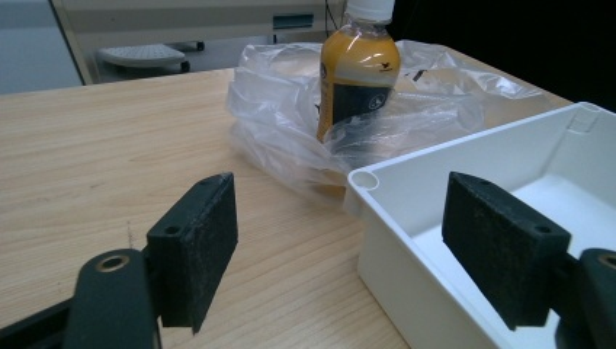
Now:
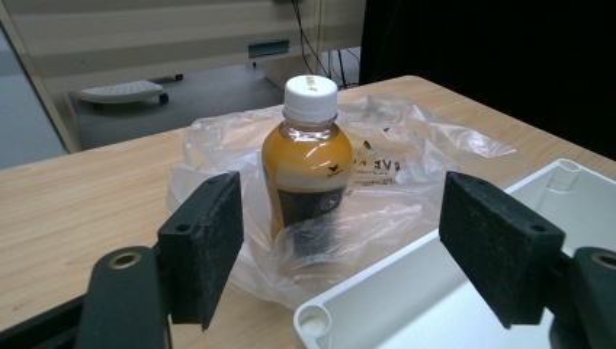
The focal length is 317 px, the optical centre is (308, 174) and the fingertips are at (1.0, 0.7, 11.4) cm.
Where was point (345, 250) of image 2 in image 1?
[390, 136]
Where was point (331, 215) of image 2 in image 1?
[377, 113]
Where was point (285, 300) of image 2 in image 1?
[338, 169]
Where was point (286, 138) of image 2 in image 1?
[347, 35]
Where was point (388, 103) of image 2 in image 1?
[422, 49]
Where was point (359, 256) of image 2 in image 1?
[402, 142]
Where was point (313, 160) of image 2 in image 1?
[369, 53]
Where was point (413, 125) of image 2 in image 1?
[443, 72]
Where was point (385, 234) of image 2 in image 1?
[426, 128]
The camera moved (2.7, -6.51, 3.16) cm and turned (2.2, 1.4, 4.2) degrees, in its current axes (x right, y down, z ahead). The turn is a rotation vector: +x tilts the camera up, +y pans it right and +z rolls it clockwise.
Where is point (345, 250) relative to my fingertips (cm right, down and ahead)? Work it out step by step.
In image 1: (390, 136)
Lens distortion: small
Corrected for the turn = (390, 136) rotated by (-2.2, -1.4, -4.2) degrees = (379, 143)
Parallax in y = 143 - 250 = -107 px
Pixels from centre = 143 - 174 = -31 px
Depth = (focal length · move down - pixels from centre · move ahead) / parallax = (317 · (-6.51) - (-31) · 3.16) / (-107) = (-2063.67 - (-97.96)) / (-107) = -1965.71 / (-107) = 18.4 cm
Right of the camera = (x - centre x) · depth / focal length = (345 - 308) · 18.4 / 317 = 2.1 cm
Down from the camera = (y - centre y) · depth / focal length = (250 - 174) · 18.4 / 317 = 4.4 cm
Offset = (right, down, depth) - fingertips = (2.1, 4.4, 18.4) - (1.0, 0.7, 11.4) = (1.1, 3.7, 7.0) cm
Is that point where the fingertips would close? no
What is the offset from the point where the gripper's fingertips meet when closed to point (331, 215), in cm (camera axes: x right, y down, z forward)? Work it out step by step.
In image 1: (377, 113)
Lens distortion: small
Corrected for the turn = (377, 113) rotated by (-2.2, -1.4, -4.2) degrees = (364, 121)
Parallax in y = 121 - 215 = -94 px
Pixels from centre = 121 - 174 = -53 px
Depth = (focal length · move down - pixels from centre · move ahead) / parallax = (317 · (-6.51) - (-53) · 3.16) / (-94) = (-2063.67 - (-167.48)) / (-94) = -1896.19 / (-94) = 20.2 cm
Right of the camera = (x - centre x) · depth / focal length = (331 - 308) · 20.2 / 317 = 1.5 cm
Down from the camera = (y - centre y) · depth / focal length = (215 - 174) · 20.2 / 317 = 2.6 cm
Offset = (right, down, depth) - fingertips = (1.5, 2.6, 20.2) - (1.0, 0.7, 11.4) = (0.5, 1.9, 8.8) cm
Is that point where the fingertips would close? no
